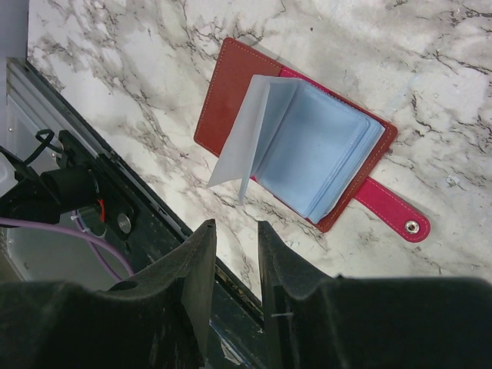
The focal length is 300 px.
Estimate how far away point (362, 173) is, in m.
0.23
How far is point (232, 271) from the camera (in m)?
0.34
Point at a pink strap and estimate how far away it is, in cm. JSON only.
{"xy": [397, 213], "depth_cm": 21.9}
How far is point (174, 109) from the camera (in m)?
0.33
